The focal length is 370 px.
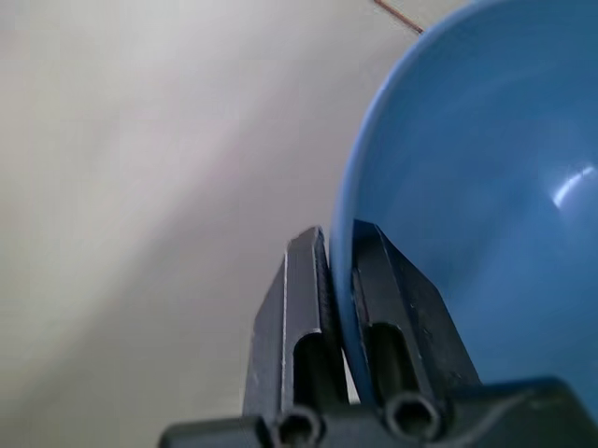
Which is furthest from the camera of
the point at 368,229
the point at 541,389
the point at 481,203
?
the point at 481,203

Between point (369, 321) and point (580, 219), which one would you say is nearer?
point (369, 321)

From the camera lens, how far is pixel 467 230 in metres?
0.123

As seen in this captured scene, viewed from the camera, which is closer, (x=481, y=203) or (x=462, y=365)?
(x=462, y=365)

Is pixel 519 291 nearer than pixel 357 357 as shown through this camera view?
No

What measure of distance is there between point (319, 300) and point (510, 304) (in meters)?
0.093

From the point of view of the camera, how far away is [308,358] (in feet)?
0.200

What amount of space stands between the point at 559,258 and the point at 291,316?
0.111m

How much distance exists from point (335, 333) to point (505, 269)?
0.089m

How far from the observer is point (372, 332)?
0.063 meters

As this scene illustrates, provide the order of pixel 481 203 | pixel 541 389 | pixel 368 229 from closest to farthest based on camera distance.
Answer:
pixel 541 389 < pixel 368 229 < pixel 481 203

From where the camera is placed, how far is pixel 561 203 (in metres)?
0.128

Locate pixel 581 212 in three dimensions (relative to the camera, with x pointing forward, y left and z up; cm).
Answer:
(12.6, -10.0, 0.4)

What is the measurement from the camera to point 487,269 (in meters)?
0.126

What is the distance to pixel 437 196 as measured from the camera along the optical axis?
0.117 meters

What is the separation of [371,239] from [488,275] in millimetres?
72

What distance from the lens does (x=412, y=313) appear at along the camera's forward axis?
0.063 metres

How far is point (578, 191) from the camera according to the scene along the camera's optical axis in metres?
0.127

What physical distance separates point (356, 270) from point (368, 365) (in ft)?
0.059

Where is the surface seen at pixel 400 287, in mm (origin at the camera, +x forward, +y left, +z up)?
(67, -19, -12)

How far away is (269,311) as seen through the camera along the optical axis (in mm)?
71

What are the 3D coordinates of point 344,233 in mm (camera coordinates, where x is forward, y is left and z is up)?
(76, -10, -2)
